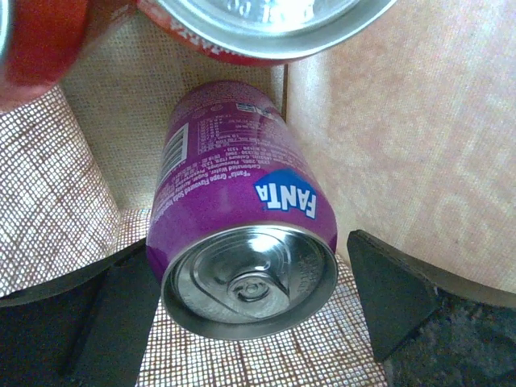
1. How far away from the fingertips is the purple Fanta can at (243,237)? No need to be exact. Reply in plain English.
It's 50 mm.
